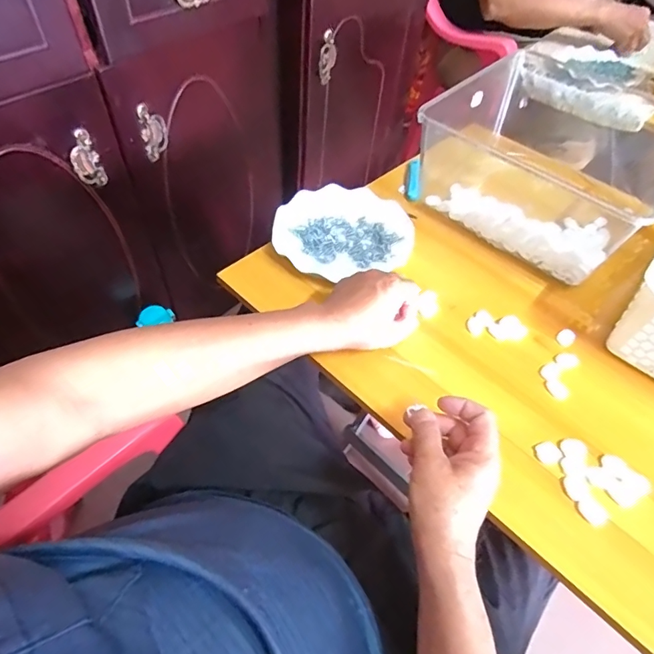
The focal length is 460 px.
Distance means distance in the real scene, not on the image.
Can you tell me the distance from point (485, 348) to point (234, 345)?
300 millimetres

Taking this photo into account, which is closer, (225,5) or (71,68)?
(71,68)

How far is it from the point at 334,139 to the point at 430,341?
2.398ft

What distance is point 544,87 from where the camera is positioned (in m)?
1.000

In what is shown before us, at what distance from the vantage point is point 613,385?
1.728 ft

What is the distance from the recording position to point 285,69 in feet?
2.899

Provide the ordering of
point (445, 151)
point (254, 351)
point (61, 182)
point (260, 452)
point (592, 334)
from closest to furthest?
point (254, 351), point (260, 452), point (592, 334), point (61, 182), point (445, 151)

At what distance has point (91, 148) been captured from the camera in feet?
2.109

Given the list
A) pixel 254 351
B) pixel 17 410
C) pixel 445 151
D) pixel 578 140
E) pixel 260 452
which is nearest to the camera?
pixel 17 410

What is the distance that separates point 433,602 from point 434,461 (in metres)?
0.099

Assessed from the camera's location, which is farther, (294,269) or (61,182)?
(61,182)

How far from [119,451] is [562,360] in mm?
486

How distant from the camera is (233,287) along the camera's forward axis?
1.956ft

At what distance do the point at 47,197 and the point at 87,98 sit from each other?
0.150 metres

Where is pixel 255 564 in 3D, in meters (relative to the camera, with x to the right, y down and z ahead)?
(-0.049, 0.163, 0.313)

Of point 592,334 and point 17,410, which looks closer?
point 17,410

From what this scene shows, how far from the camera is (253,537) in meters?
0.342

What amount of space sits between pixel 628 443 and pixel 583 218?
339mm

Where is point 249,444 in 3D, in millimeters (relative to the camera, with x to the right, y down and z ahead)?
(-84, 126, 492)

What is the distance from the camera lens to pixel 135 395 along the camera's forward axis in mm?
362

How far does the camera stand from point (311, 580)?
33.5 cm

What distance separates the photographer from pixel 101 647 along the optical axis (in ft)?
0.748

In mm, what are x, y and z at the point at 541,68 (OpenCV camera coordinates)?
(463, -557, 983)
